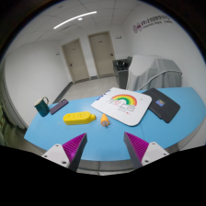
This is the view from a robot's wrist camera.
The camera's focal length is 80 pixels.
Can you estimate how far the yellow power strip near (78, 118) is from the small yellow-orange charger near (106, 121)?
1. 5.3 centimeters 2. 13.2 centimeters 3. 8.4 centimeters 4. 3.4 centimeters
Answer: 2
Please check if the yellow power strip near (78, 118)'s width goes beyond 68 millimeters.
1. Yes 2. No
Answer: 2
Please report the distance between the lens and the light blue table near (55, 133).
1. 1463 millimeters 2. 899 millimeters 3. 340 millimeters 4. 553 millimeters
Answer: 3
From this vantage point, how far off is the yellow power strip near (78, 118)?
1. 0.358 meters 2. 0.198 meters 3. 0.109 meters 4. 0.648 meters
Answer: 1
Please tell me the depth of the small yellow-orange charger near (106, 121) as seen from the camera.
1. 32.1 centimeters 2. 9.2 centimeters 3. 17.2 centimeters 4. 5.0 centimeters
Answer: 1
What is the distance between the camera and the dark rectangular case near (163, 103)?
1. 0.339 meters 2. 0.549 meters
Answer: 1
